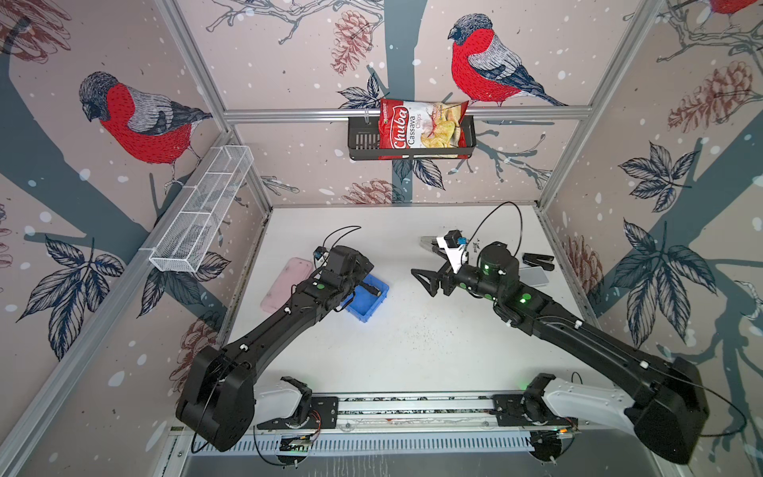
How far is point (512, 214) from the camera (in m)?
1.22
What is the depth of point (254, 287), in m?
1.00
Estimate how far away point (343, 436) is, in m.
0.72
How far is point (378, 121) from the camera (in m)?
0.90
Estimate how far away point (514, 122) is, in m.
1.00
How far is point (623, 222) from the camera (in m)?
0.83
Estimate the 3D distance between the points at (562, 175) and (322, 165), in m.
0.94
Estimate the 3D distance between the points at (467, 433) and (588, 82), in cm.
106.4
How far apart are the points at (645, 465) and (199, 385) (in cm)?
99.3
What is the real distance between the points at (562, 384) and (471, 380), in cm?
24.8
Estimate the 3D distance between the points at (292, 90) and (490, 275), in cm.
81.0
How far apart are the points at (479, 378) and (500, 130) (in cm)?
81.0
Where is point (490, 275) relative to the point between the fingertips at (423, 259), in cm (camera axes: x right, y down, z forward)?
11.5, 1.5, -15.8
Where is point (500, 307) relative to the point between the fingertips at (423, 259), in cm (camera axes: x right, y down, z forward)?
13.5, 7.8, -15.7
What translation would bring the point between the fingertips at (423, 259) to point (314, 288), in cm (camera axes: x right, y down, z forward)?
-24.0, 4.7, -12.7
